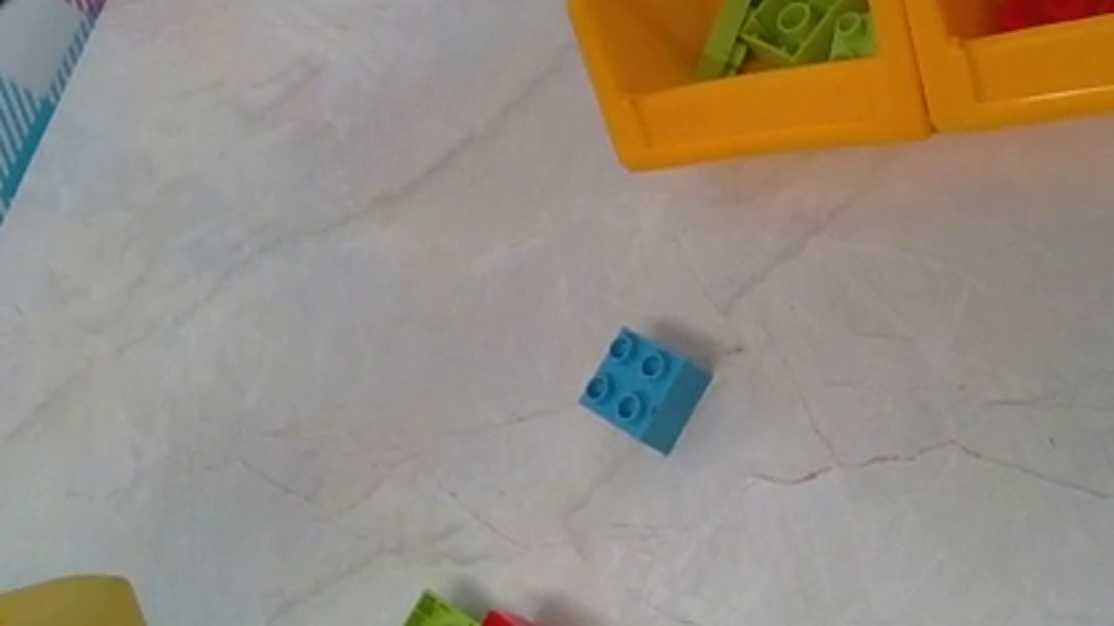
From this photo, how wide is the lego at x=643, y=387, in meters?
0.036
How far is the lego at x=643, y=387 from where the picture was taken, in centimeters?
35.7
